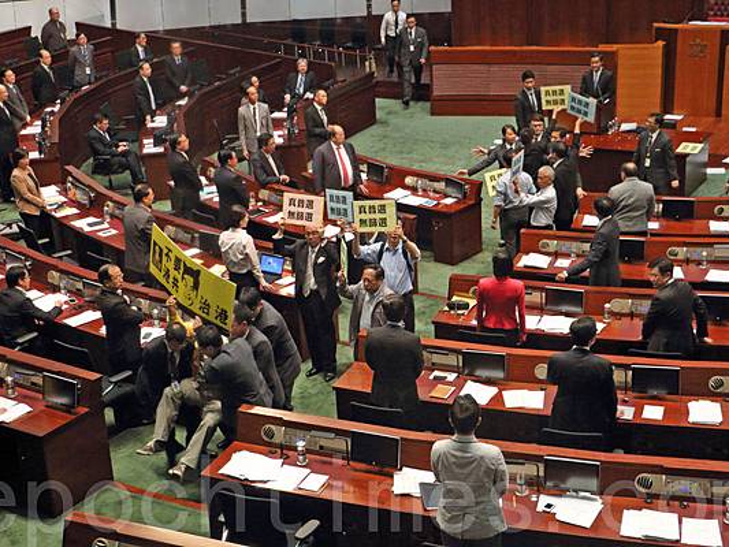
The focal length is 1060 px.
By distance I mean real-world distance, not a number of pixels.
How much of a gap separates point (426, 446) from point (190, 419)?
2.19 m

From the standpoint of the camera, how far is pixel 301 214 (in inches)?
386

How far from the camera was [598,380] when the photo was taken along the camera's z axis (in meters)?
6.76

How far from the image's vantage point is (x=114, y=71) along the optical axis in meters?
19.0

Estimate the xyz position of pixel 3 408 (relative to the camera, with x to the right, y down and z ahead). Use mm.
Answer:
(-2591, 967, 7646)

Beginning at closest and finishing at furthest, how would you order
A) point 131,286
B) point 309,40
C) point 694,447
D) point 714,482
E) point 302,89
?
point 714,482
point 694,447
point 131,286
point 302,89
point 309,40

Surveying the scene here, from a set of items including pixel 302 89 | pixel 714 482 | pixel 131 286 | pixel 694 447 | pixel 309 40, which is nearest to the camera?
pixel 714 482

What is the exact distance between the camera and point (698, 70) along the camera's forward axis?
16.1 m

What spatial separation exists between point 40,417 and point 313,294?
264 centimetres

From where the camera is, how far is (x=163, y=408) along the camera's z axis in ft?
26.1

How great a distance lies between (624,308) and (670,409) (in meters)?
1.63

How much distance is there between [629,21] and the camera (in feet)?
55.9

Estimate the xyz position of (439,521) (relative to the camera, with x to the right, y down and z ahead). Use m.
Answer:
(0.40, 1.33, 5.70)

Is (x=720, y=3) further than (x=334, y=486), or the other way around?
(x=720, y=3)

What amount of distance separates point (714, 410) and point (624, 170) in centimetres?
350

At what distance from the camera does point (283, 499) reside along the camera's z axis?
668 centimetres

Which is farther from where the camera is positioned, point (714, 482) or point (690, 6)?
point (690, 6)

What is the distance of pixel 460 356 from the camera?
8.00 metres

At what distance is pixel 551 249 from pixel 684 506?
168 inches

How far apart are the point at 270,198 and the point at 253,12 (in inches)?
447

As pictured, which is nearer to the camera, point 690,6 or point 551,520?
point 551,520

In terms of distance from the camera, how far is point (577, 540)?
5959 millimetres

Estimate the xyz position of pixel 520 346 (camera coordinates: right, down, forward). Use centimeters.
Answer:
(125, 59, 851)
